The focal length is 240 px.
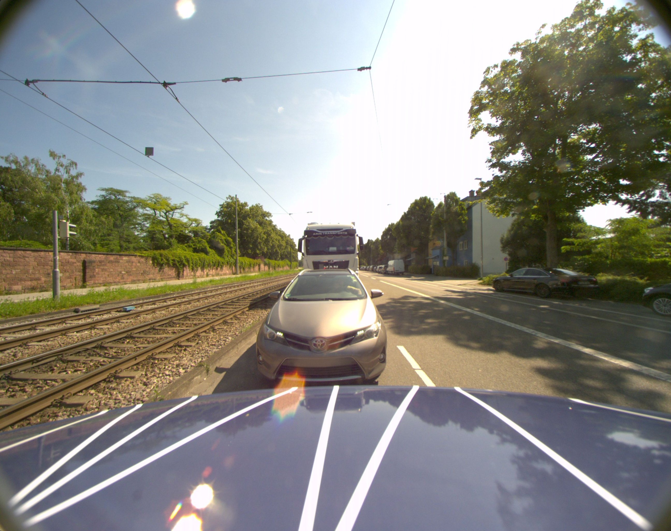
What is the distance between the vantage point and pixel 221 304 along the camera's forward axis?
9545mm

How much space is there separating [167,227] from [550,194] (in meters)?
51.4

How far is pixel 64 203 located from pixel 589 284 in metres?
43.4

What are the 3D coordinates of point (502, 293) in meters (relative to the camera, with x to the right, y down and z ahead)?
(9.72, 1.46, 13.84)

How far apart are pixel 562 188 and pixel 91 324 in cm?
2133

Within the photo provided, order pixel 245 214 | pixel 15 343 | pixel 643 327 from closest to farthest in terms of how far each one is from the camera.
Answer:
pixel 15 343 → pixel 643 327 → pixel 245 214

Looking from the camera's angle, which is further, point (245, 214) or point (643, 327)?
point (245, 214)

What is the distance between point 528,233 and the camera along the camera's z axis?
19.1 m

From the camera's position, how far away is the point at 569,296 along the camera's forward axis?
33.6 feet

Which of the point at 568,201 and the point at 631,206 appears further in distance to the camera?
the point at 631,206

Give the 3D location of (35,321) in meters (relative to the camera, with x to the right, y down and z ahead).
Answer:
(-8.57, 1.50, 6.70)

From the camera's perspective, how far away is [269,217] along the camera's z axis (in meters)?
62.6

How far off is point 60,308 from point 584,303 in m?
19.6

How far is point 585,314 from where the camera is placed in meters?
7.93

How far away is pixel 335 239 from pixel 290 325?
748 centimetres

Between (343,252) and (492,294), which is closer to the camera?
(343,252)

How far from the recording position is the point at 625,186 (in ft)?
40.5

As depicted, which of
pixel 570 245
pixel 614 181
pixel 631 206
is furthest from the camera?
pixel 631 206

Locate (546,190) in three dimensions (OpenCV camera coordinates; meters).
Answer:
(11.48, -4.23, 12.91)

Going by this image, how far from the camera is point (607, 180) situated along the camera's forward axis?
42.1 ft

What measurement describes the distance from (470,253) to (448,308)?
27.4 metres

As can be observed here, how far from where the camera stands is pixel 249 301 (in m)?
11.6

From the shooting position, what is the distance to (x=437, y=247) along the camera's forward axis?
36916mm
